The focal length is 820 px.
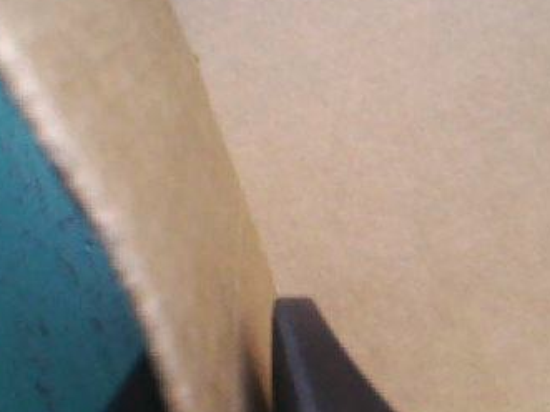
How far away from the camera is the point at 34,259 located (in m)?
0.279

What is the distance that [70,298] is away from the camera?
0.912 feet

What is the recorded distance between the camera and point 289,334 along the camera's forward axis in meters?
0.104

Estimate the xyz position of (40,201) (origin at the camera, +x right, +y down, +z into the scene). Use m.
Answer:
(-0.081, -0.001, 0.281)

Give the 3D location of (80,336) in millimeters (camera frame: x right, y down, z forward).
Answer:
(-65, 44, 277)

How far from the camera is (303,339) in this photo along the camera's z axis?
103mm

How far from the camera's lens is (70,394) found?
0.902 ft

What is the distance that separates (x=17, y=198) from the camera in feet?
0.920

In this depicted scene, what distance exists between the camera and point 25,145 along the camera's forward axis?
283 millimetres

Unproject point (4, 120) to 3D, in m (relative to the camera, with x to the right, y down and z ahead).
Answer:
(-0.095, -0.030, 0.283)

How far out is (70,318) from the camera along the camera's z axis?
0.277m

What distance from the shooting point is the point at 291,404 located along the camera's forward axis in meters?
0.092
